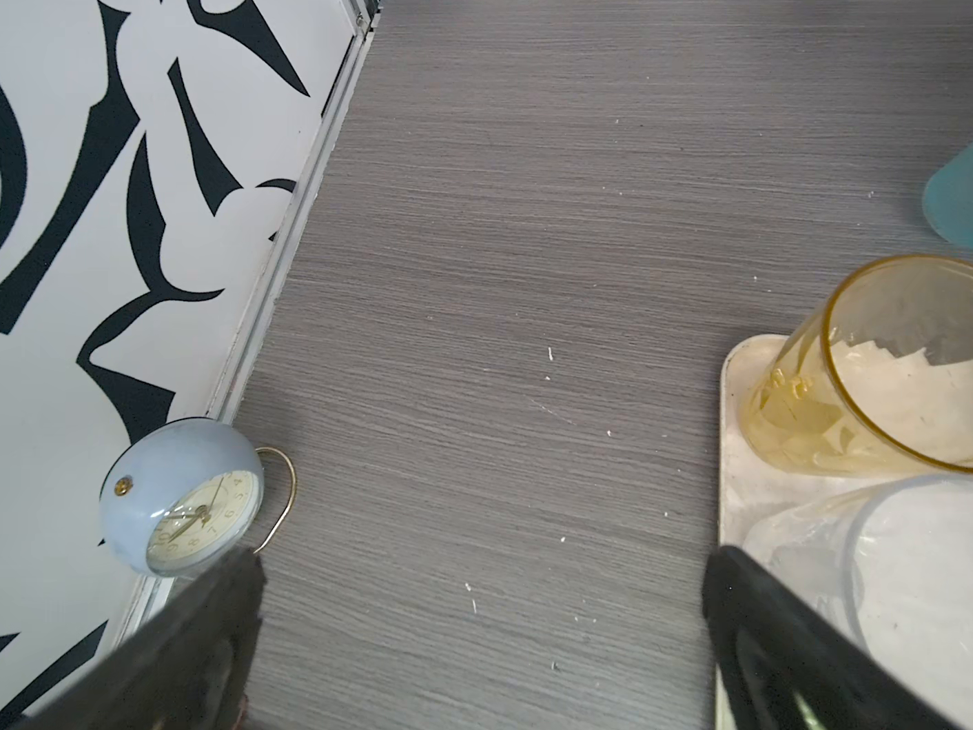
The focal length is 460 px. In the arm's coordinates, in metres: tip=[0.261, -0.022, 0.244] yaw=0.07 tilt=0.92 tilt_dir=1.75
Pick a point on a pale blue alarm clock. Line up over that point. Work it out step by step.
Pale blue alarm clock: pixel (184, 483)
Going straight down, the gripper lands at: (523, 561)
Offset right in the image ~ -0.189 m
Offset up in the image ~ 0.038 m
Image right, in the arm's axes = (cos(yaw), sin(yaw)) = (cos(0.07), sin(0.07)) = (0.998, 0.070)
Image up, in the arm's axes = (-sin(yaw), cos(yaw)) = (-0.070, 0.998)
Move = offset right * image right + offset up * image up = -0.189 * (0.998, 0.070) + 0.038 * (-0.070, 0.998) = (-0.191, 0.025) m
Target = tip + move = (0.261, -0.022) + (-0.191, 0.025) = (0.070, 0.003) m
Distance to move = sqrt((-0.191)**2 + 0.025**2) = 0.193 m
Lined up already (within 0.02 m)? 0.193 >= 0.02, so no
